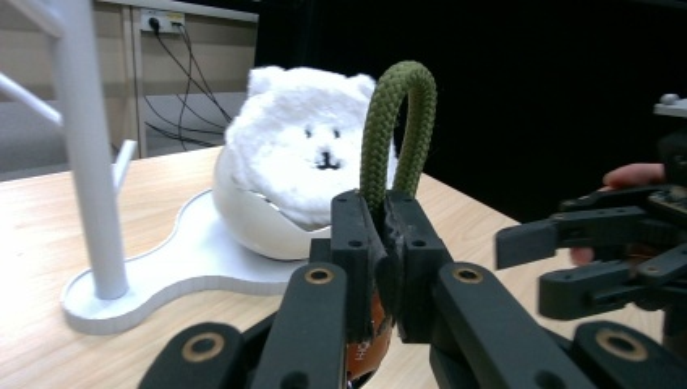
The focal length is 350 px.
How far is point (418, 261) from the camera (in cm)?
7.9
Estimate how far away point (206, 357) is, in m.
0.055
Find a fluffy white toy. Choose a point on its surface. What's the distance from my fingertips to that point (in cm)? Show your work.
Where the fingertips would meet: pixel (373, 217), depth ≈ 11.4 cm
Fluffy white toy: pixel (289, 159), depth ≈ 27.8 cm
Ahead = object depth - fingertip depth = 27.8 - 11.4 = 16.4 cm
Right of the fingertips ≈ -5.2 cm
Down from the fingertips ≈ -3.5 cm
Total distance = sqrt(ahead^2 + right^2 + down^2) = sqrt(16.4^2 + (-5.2)^2 + (-3.5)^2) = 17.6 cm
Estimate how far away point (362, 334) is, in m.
0.082
